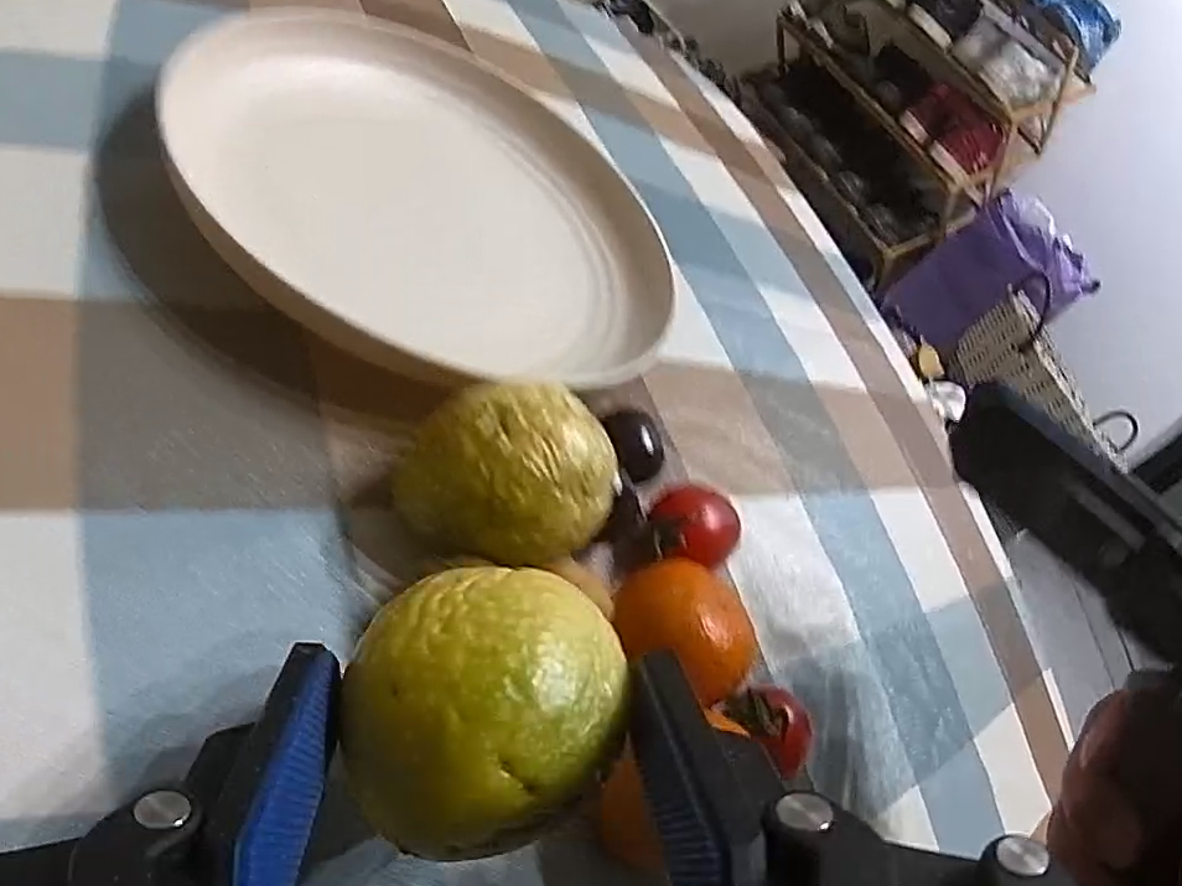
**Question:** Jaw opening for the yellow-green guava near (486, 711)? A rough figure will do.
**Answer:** 4 centimetres

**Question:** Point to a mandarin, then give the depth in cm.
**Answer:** (684, 625), 20 centimetres

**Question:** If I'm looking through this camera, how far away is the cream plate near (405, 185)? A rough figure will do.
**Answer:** 30 centimetres

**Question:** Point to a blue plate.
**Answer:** not found

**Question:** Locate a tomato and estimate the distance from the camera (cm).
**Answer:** (694, 524), 24 centimetres

